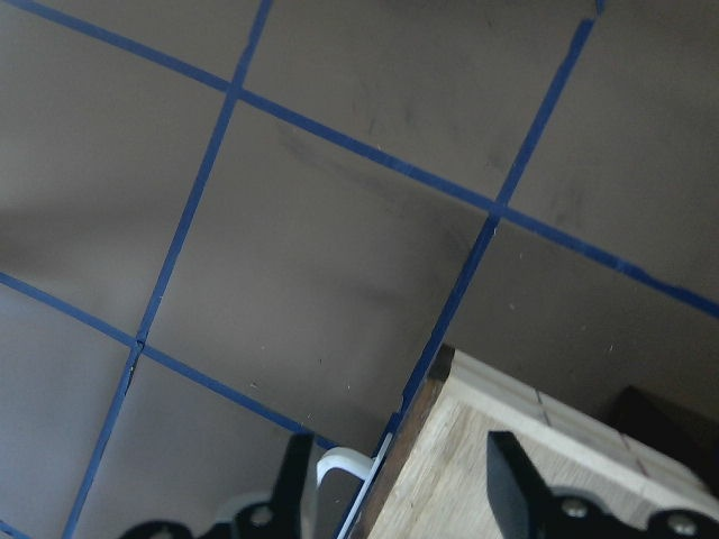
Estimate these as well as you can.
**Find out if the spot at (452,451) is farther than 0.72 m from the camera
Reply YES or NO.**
NO

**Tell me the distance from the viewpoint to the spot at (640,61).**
Looks like 0.389 m.

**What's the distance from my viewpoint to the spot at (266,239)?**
0.446 m, roughly.

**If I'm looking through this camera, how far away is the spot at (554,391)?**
About 0.426 m from the camera.

